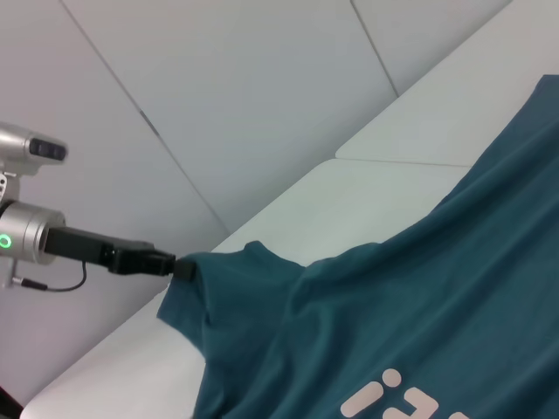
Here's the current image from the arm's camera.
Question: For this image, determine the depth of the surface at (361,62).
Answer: 91.3 centimeters.

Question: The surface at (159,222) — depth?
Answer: 84.9 centimeters.

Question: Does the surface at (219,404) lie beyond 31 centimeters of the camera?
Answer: Yes.

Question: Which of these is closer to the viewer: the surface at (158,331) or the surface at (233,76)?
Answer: The surface at (158,331).

